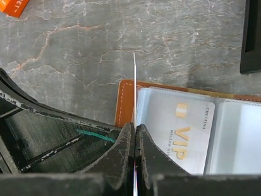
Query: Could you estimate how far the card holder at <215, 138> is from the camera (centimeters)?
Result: 19.7 cm
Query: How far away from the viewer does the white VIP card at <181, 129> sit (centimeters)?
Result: 20.5 cm
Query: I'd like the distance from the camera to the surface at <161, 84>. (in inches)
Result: 9.5 in
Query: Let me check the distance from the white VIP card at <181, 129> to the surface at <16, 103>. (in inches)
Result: 5.0 in
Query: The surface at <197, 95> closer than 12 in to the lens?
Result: Yep
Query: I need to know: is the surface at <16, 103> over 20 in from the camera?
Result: Nope
